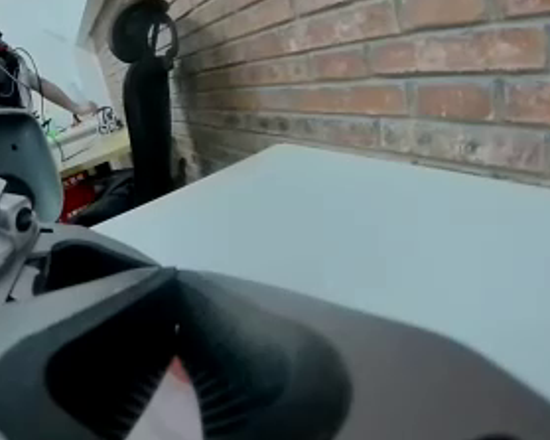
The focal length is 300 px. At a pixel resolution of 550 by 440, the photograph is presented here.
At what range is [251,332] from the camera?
0.298 ft

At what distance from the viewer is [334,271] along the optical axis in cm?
31.4

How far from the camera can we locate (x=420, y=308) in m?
0.26

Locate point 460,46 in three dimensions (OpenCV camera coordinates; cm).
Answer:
(23.2, -18.3, 30.5)

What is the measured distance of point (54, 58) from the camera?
4.965ft

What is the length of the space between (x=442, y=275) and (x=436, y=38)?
0.27 metres

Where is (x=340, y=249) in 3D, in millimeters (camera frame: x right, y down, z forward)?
(69, 32, 338)

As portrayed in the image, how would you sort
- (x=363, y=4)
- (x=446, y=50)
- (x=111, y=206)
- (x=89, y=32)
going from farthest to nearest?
(x=89, y=32)
(x=111, y=206)
(x=363, y=4)
(x=446, y=50)

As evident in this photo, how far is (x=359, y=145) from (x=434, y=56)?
0.627ft

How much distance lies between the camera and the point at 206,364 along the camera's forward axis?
4.10 inches

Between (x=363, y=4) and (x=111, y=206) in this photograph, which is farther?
(x=111, y=206)

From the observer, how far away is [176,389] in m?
0.23

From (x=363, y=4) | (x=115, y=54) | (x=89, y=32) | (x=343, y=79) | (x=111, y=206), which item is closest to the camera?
(x=363, y=4)

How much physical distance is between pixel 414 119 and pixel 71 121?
2.19 metres

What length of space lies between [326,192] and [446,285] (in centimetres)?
21.3

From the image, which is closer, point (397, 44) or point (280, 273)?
point (280, 273)

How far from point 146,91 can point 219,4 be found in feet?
0.87

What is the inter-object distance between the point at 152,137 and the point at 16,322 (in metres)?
0.64

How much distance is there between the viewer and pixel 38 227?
0.18 meters

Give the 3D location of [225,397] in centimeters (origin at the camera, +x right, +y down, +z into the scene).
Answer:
(-1.3, 5.9, 9.8)

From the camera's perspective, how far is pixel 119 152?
1010 mm

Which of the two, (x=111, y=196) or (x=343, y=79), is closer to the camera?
(x=343, y=79)

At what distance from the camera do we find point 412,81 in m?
0.38
